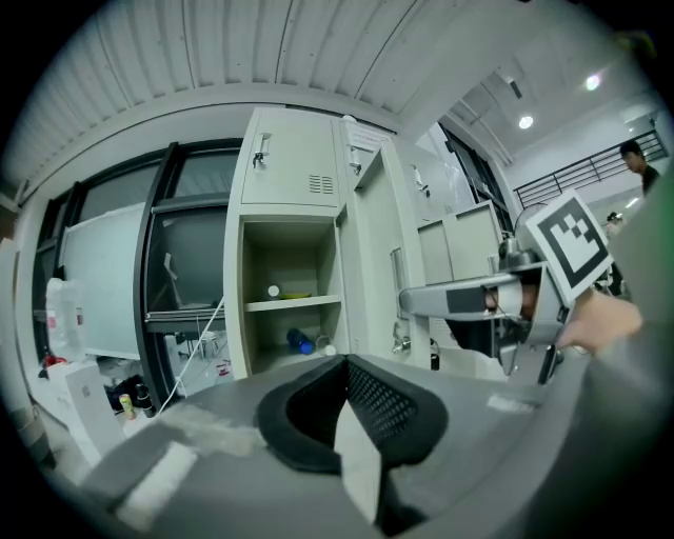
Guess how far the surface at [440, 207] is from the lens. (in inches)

23.1

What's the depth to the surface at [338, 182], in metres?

0.427

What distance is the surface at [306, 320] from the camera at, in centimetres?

73.2

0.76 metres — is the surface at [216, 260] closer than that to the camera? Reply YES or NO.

NO

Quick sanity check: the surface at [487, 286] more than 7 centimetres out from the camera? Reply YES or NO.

YES

